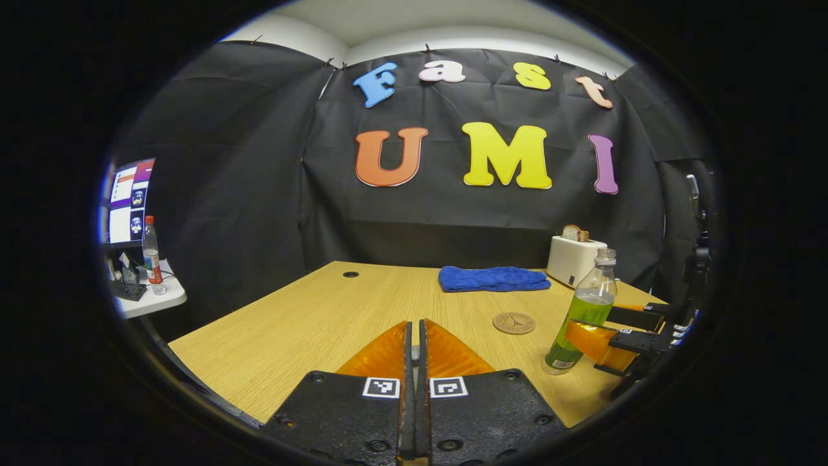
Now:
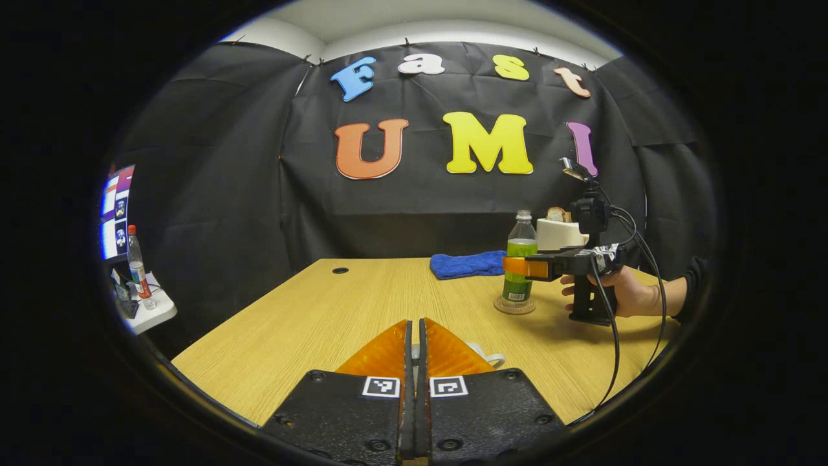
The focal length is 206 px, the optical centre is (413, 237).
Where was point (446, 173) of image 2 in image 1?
[463, 184]
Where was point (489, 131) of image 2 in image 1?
[508, 142]
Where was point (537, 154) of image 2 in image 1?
[556, 168]
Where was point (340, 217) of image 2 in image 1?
[356, 223]
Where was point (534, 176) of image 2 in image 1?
[552, 191]
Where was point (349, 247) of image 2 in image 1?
[363, 252]
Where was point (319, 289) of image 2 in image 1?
[327, 290]
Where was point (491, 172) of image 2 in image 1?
[509, 186]
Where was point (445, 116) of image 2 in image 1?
[464, 126]
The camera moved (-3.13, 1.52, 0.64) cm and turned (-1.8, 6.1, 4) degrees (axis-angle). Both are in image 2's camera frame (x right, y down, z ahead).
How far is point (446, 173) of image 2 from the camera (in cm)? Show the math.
Match in image 1: (463, 184)
Lens distortion: too large to triangulate
Estimated depth ≈ 71.4 cm
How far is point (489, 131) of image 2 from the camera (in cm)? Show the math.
Match in image 1: (508, 142)
Lens distortion: too large to triangulate
Estimated depth ≈ 66.3 cm
